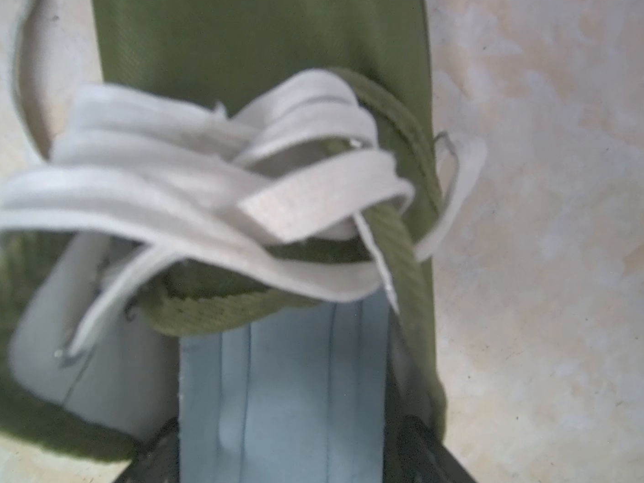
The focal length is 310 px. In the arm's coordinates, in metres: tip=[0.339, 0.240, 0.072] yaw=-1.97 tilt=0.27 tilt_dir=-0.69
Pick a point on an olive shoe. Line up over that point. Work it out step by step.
Olive shoe: pixel (254, 19)
Spot straight below the gripper: (287, 328)
Gap right in the picture ≈ -0.012 m
Gap up in the picture ≈ 0.116 m
Picture right, in the arm's axes = (cos(yaw), sin(yaw)) = (cos(-1.97), sin(-1.97)) = (-0.389, -0.921)
Picture up, in the arm's axes = (-sin(yaw), cos(yaw)) = (0.921, -0.389)
Move = gap right * picture right + gap up * picture up = -0.012 * (-0.389, -0.921) + 0.116 * (0.921, -0.389) = (0.112, -0.034) m
Target = tip + move = (0.339, 0.240) + (0.112, -0.034) = (0.451, 0.206) m
Length of the move = sqrt(0.112^2 + (-0.034)^2) = 0.117 m
Lined up before moving (within 0.02 m)? 0.117 >= 0.02, so no
